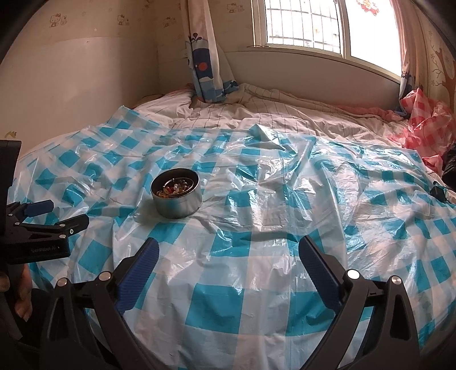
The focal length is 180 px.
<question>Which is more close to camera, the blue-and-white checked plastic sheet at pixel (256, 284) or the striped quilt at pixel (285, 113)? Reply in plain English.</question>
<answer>Of the blue-and-white checked plastic sheet at pixel (256, 284) and the striped quilt at pixel (285, 113), the shallower in depth is the blue-and-white checked plastic sheet.</answer>
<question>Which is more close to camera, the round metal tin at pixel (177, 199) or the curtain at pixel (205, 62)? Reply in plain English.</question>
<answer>Of the round metal tin at pixel (177, 199) and the curtain at pixel (205, 62), the shallower in depth is the round metal tin.</answer>
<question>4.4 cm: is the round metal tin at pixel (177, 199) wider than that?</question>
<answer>yes</answer>
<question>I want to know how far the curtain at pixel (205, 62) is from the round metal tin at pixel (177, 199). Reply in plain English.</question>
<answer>The round metal tin at pixel (177, 199) lies at a distance from the curtain at pixel (205, 62) of about 95.4 cm.</answer>
